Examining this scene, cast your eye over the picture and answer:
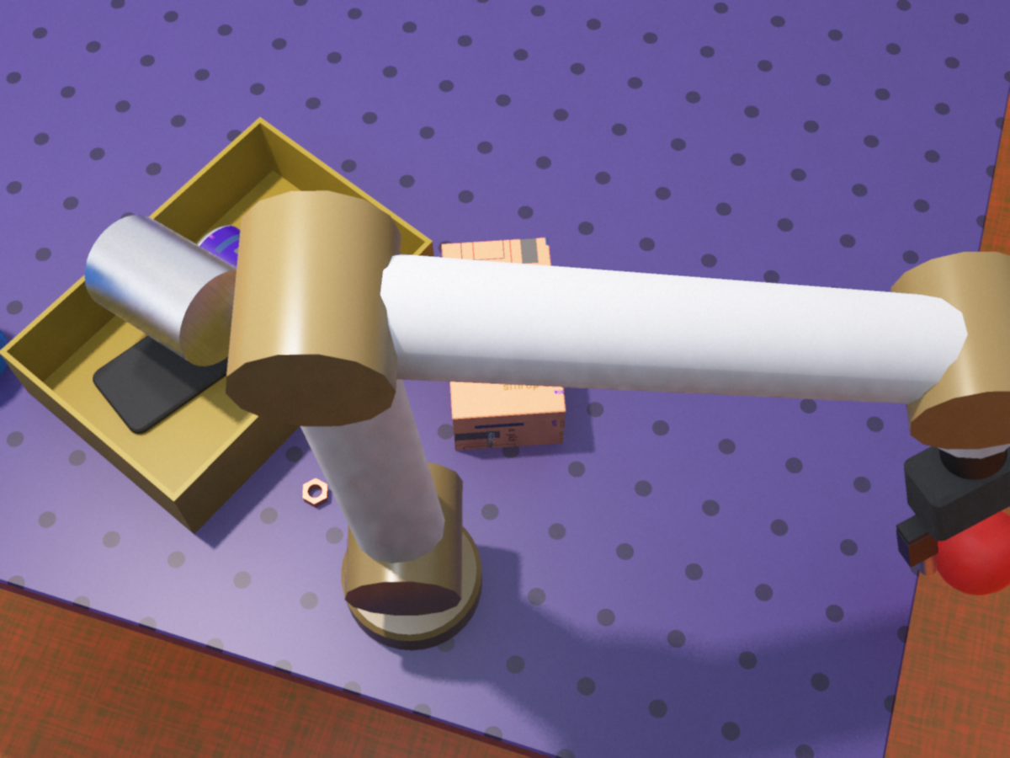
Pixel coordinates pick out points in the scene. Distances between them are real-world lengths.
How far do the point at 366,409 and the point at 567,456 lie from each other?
0.470 metres

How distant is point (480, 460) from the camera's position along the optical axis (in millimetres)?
1137

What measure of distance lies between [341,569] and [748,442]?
0.352 m

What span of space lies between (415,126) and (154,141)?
24.4cm

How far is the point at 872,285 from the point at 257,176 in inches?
22.03

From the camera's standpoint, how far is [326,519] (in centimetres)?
111.5

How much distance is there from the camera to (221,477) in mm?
1087

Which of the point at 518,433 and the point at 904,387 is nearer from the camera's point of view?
the point at 904,387

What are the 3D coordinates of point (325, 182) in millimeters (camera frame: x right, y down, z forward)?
(-157, -172, 1197)

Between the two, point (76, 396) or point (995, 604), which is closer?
point (76, 396)

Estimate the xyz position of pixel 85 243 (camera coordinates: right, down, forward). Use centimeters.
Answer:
(-37.7, -12.1, 123.1)

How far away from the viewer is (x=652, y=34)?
133.4 cm

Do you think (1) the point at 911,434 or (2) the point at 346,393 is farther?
(1) the point at 911,434

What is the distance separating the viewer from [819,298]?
0.757 m

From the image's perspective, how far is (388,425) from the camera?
76.3cm

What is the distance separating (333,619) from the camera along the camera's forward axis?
42.45 inches

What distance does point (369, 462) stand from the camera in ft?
2.582
